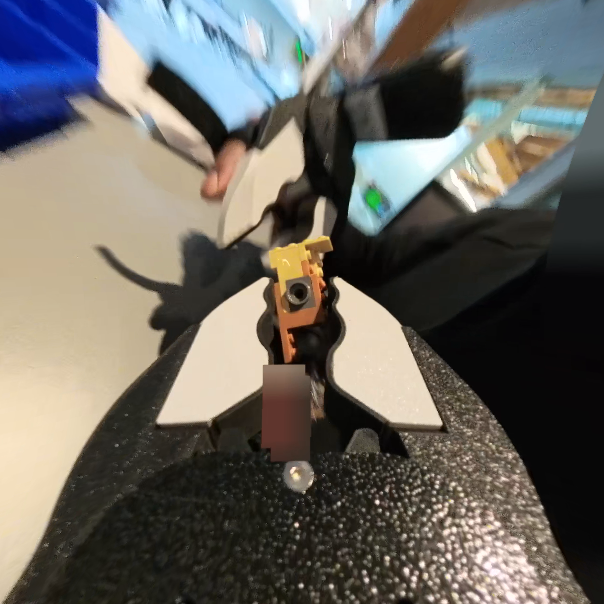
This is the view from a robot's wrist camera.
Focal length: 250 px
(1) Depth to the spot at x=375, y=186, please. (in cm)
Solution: Estimated at 403.0cm.
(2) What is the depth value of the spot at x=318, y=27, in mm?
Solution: I'd say 4726mm.
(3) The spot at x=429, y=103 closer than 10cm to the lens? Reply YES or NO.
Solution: NO
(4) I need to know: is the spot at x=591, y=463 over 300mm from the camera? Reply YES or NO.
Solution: NO
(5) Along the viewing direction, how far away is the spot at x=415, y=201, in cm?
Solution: The depth is 81.2cm.
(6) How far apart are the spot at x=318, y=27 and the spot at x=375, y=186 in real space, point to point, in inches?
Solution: My estimate is 136.5in.
